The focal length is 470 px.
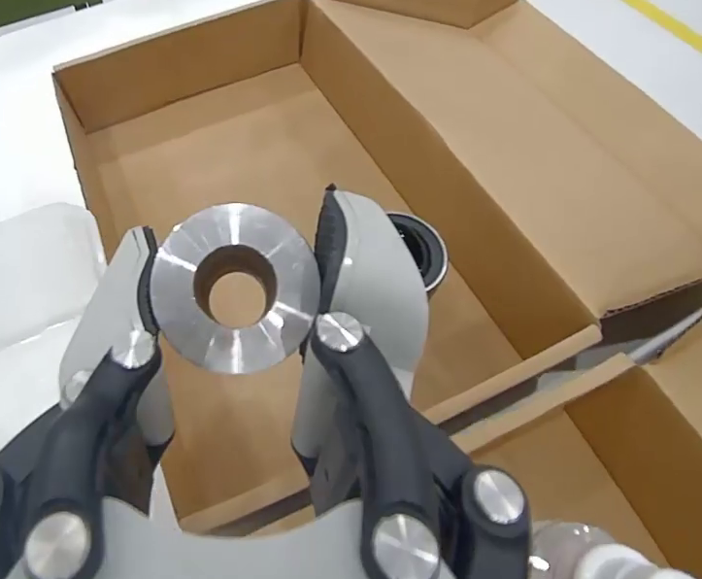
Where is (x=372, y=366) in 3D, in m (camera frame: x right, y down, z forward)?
(0.003, 0.013, 0.087)

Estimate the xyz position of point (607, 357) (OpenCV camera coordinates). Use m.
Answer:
(0.119, 0.031, 0.247)

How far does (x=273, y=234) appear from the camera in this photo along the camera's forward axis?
109 millimetres

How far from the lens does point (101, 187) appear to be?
0.314 meters

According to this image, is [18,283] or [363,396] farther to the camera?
[18,283]

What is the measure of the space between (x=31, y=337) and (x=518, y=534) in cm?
30.4

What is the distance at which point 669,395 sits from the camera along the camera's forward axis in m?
0.235

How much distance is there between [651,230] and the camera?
0.349m

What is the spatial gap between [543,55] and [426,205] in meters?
0.250

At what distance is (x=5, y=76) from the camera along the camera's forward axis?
372mm

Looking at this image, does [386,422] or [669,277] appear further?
[669,277]

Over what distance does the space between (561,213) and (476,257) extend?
54 millimetres

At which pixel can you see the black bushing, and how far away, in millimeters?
(429, 245), 252 millimeters

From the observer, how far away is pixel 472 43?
45.0cm

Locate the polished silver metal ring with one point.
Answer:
(278, 265)

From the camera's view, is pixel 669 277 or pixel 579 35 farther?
pixel 579 35

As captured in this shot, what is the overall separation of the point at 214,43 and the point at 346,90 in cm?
11.6

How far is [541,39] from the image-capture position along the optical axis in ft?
1.525

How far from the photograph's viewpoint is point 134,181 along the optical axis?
1.089 ft
